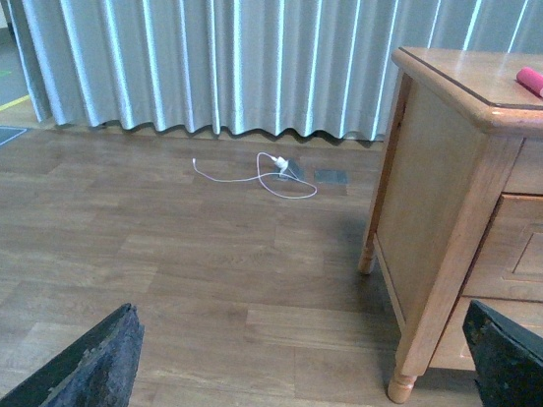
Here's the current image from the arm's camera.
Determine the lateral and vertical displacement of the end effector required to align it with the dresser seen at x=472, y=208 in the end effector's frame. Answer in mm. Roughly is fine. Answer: 235 mm to the right; 120 mm down
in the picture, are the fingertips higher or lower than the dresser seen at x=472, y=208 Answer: lower
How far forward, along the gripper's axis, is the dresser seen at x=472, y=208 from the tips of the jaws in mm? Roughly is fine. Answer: about 326 mm
